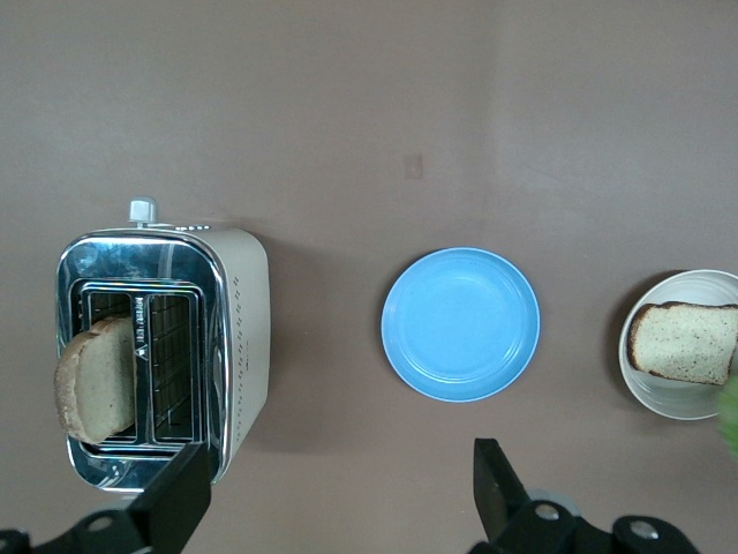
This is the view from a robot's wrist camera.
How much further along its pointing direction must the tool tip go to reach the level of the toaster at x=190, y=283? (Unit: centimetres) Close to 22.6 cm.
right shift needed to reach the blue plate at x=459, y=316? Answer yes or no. Yes
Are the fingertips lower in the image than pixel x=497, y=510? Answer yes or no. No.
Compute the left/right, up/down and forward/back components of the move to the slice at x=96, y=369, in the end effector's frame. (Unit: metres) The fingertips will meet the slice at x=96, y=369 after a gripper-frame move of 0.225 m to the left, 0.031 m down and 0.209 m forward.
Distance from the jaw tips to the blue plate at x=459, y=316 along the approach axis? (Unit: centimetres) Around 40.8 cm forward.
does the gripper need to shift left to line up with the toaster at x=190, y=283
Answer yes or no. Yes
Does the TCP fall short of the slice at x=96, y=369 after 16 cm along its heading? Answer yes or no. Yes
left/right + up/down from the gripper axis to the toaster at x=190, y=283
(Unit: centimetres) Move the gripper 14.8 cm to the left and 4.1 cm up.
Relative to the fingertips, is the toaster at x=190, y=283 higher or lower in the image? The toaster at x=190, y=283 is higher in the image.
